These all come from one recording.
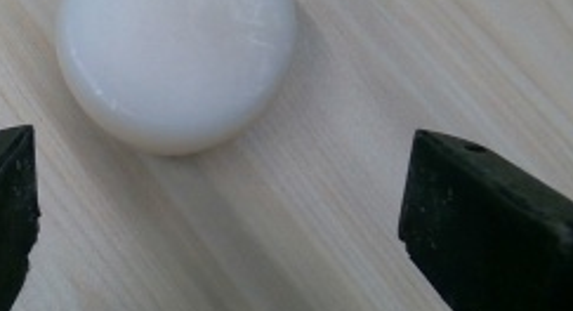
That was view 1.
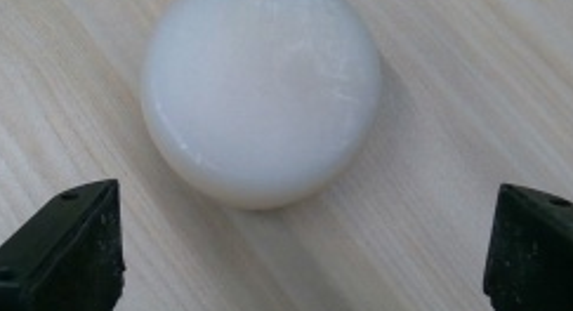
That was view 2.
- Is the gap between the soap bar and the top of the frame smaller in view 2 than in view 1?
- no
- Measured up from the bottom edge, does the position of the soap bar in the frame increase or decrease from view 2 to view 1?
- increase
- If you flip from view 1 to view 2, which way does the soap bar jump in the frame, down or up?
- down
